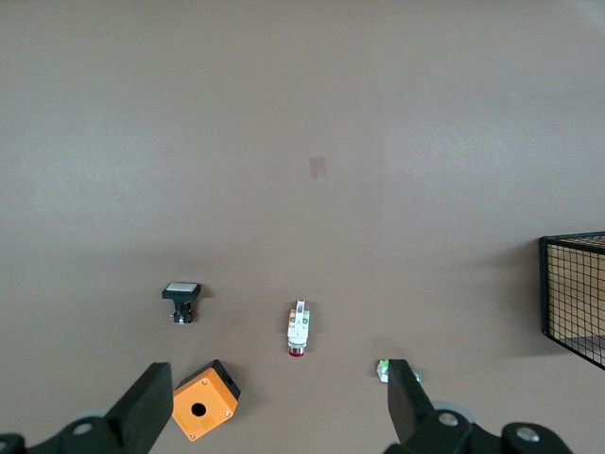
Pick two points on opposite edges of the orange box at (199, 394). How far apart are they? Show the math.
Actual size ≈ 8.1 cm
Edge pixels: (189, 377), (219, 424)
Apparent size = sqrt((219 - 189)^2 + (424 - 377)^2) = 56 px
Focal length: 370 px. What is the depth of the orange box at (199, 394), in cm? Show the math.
Distance from the camera = focal length * actual size / apparent size = 370 * 8.1 / 56 = 53.5 cm
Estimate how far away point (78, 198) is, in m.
0.565
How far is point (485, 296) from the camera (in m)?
0.572
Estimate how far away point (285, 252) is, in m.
0.570
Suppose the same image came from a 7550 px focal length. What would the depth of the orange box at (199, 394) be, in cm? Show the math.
Distance from the camera = focal length * actual size / apparent size = 7550 * 8.1 / 56 = 1092.1 cm
